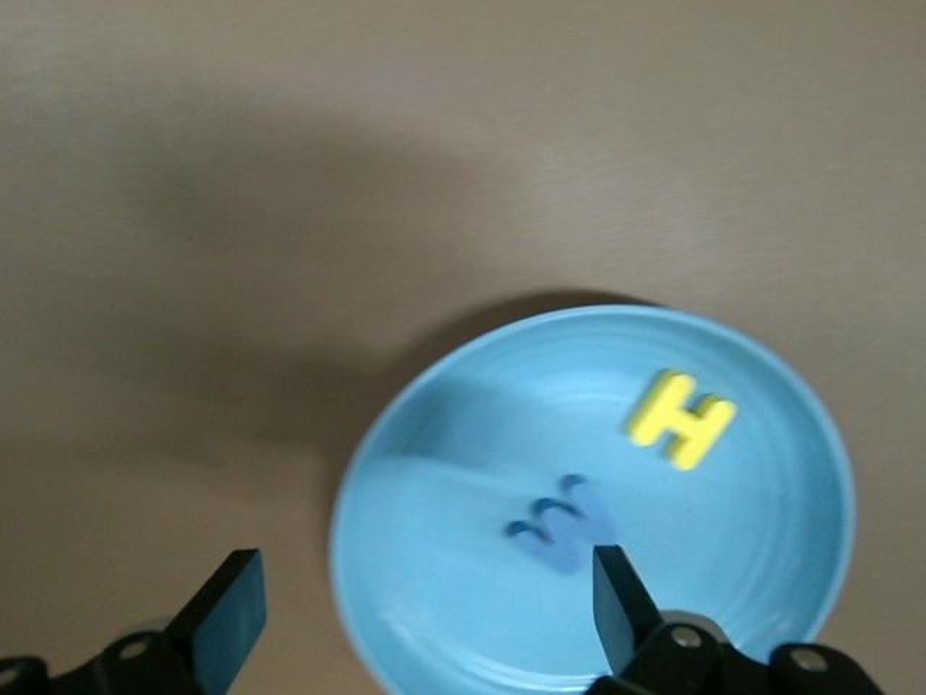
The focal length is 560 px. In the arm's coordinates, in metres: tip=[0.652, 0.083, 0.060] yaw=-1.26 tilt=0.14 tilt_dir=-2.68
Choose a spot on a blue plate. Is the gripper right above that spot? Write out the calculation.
Blue plate: at (738, 539)
Spot straight below the gripper: (433, 467)
Gap right in the picture ≈ 0.127 m
Gap up in the picture ≈ -0.040 m
Picture right, in the arm's axes = (cos(yaw), sin(yaw)) = (cos(-1.26), sin(-1.26)) = (0.306, -0.952)
Picture up, in the arm's axes = (-sin(yaw), cos(yaw)) = (0.952, 0.306)
Move = gap right * picture right + gap up * picture up = 0.127 * (0.306, -0.952) + (-0.040) * (0.952, 0.306) = (0.001, -0.133) m
Goal = tip + move = (0.652, 0.083) + (0.001, -0.133) = (0.653, -0.050) m
Length of the move = sqrt(0.001^2 + (-0.133)^2) = 0.133 m
Lined up (within 0.02 m)? 0.133 >= 0.02, so no
